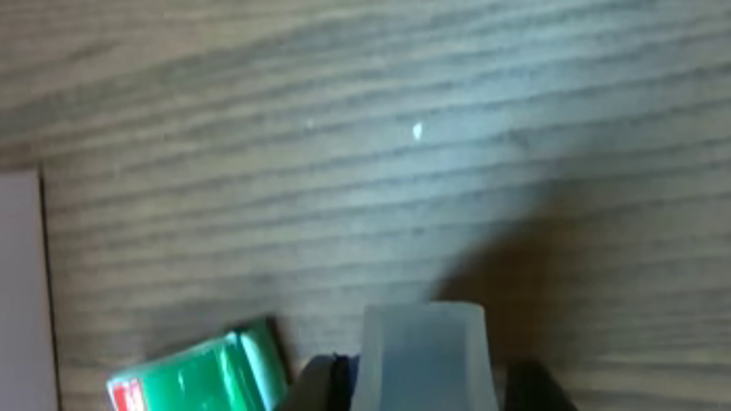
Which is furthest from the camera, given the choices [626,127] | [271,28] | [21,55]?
[21,55]

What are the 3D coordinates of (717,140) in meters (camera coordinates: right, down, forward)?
(0.112, -0.021, 0.204)

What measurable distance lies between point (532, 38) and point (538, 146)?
3.6 centimetres

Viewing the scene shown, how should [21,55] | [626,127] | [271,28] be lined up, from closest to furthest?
1. [626,127]
2. [271,28]
3. [21,55]

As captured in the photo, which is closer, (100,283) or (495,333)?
(495,333)

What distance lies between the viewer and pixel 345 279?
240mm

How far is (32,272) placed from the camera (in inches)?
10.64

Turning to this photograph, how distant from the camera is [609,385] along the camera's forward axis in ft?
0.727

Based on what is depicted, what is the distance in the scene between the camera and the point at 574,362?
0.734 ft

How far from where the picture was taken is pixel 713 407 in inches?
8.43

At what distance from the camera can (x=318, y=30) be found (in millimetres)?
233

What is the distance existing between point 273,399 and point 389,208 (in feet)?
0.241

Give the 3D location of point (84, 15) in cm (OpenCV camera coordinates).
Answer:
(-10.4, -7.1, 25.5)

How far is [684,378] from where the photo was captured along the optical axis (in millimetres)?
215

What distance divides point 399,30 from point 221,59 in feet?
0.216

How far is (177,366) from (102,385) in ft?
0.180

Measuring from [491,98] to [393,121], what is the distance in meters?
0.034

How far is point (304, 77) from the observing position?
0.236 metres

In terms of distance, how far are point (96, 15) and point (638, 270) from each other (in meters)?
0.213

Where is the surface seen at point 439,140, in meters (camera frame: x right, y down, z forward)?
(0.025, -0.022, 0.227)

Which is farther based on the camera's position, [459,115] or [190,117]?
[190,117]

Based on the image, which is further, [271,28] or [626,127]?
[271,28]

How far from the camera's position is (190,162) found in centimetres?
25.0
